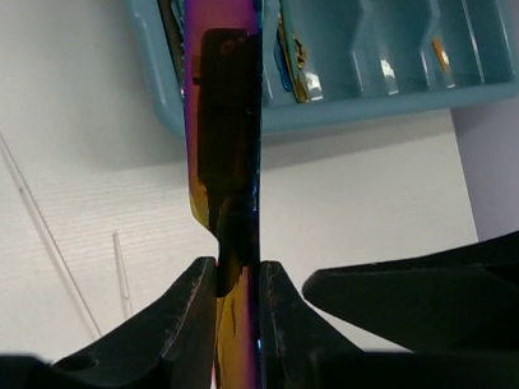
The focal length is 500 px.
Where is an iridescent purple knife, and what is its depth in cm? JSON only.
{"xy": [225, 14], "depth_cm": 11.2}
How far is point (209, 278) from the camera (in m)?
0.129
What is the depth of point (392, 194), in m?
0.587
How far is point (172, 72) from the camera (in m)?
0.327
